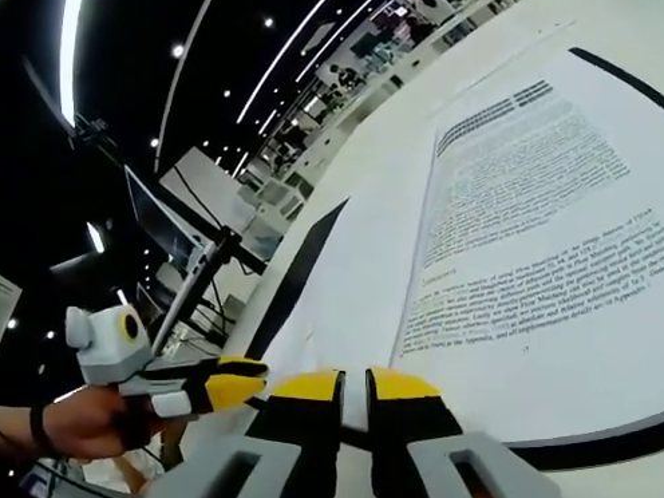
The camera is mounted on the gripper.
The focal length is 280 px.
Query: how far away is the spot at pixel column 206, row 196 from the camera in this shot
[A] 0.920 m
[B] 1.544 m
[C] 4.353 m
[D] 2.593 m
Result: C
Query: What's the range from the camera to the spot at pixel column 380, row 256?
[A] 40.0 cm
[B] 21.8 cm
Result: B
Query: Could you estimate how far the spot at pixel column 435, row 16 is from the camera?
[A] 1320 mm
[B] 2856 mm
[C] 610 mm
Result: B
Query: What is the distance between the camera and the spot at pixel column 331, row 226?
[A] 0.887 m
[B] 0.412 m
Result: B
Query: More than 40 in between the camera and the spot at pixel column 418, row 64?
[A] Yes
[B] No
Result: A
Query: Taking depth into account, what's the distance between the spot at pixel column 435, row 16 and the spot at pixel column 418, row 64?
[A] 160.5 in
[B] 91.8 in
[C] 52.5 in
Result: B
